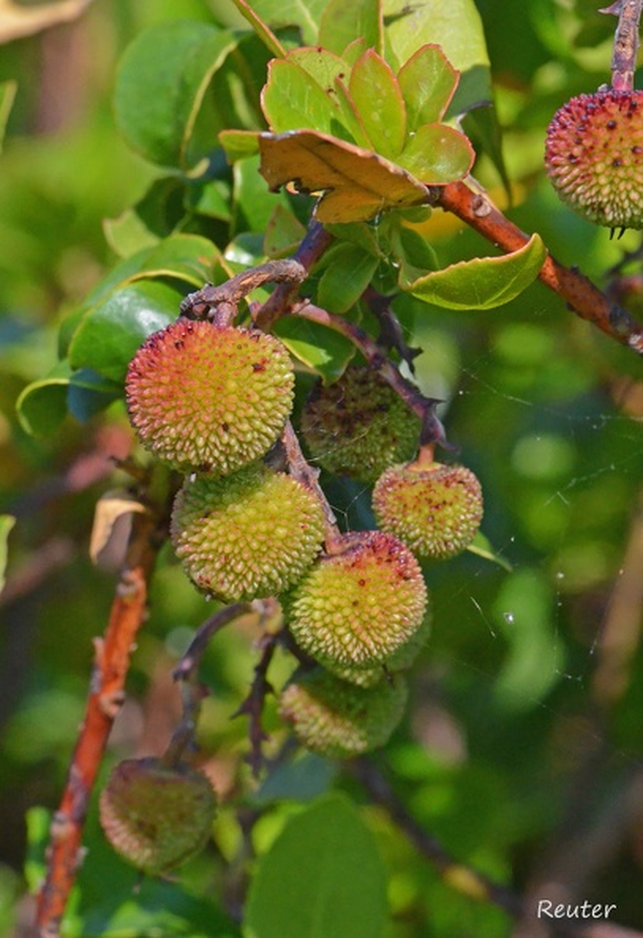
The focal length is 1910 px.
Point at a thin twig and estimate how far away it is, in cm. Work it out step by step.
Pixel: (384, 370)
Opposite edges: (307, 302), (451, 447)
Size in pixels = √((451 − 307)² + (447 − 302)²) = 204 px
Actual size ≈ 2.5 cm
Distance from the camera = focal length × actual size ÷ size in pixels = 1910 × 2.5 ÷ 204 = 23.4 cm
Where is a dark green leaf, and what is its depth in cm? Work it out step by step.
Pixel: (481, 280)
Opposite edges: (403, 289), (542, 262)
Size in pixels = √((542 − 403)² + (289 − 262)²) = 142 px
Actual size ≈ 1.7 cm
Distance from the camera = focal length × actual size ÷ size in pixels = 1910 × 1.7 ÷ 142 = 22.9 cm
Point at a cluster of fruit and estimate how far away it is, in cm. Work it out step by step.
Pixel: (285, 520)
Opposite edges: (184, 318), (402, 709)
Size in pixels = √((402 − 184)² + (709 − 318)²) = 448 px
Actual size ≈ 5.4 cm
Distance from the camera = focal length × actual size ÷ size in pixels = 1910 × 5.4 ÷ 448 = 23.0 cm
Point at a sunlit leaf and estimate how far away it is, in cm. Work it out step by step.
Pixel: (337, 176)
Opposite edges: (259, 149), (421, 201)
Size in pixels = √((421 − 259)² + (201 − 149)²) = 170 px
Actual size ≈ 1.9 cm
Distance from the camera = focal length × actual size ÷ size in pixels = 1910 × 1.9 ÷ 170 = 21.3 cm
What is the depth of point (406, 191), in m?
0.22
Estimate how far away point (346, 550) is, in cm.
23.3
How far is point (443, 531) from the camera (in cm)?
24.0
